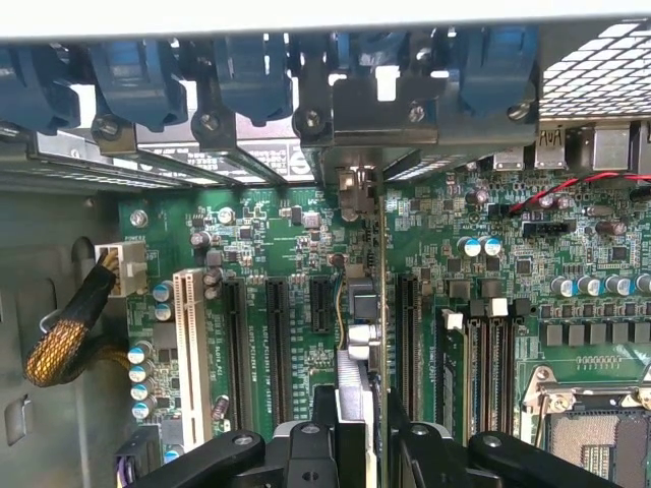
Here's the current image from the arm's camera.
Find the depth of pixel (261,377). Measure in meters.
approximately 0.198 m
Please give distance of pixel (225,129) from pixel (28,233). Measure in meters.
approximately 0.111 m
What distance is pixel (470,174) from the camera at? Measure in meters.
approximately 0.188 m
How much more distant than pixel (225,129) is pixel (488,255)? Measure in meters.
approximately 0.111 m
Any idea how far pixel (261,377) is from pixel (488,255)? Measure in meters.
approximately 0.125 m
